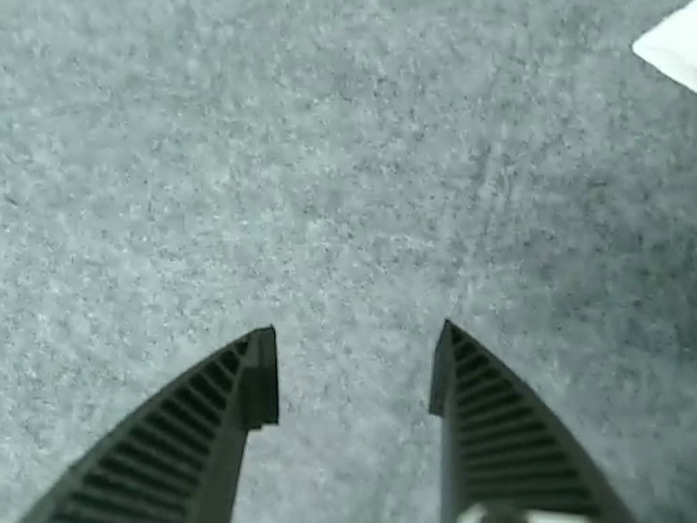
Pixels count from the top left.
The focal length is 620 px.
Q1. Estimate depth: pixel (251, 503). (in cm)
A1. About 25.9 centimeters

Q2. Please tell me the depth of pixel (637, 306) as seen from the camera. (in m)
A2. About 0.237 meters

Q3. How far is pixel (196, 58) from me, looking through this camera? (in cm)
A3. About 28.4 centimeters

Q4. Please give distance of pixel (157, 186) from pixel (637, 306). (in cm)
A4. About 20.6 centimeters

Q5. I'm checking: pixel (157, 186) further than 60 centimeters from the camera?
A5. No

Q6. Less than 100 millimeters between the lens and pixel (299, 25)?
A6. No

